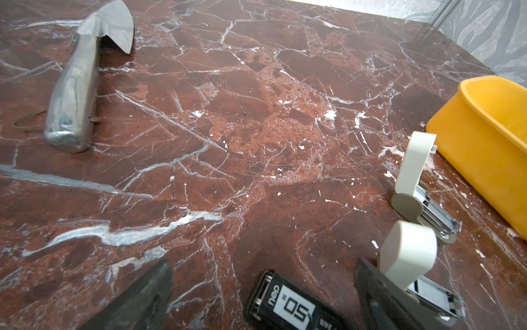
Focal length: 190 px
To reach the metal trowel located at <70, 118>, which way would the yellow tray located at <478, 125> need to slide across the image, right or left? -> Left.
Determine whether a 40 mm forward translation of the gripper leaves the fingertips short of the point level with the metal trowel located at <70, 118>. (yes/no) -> Yes.
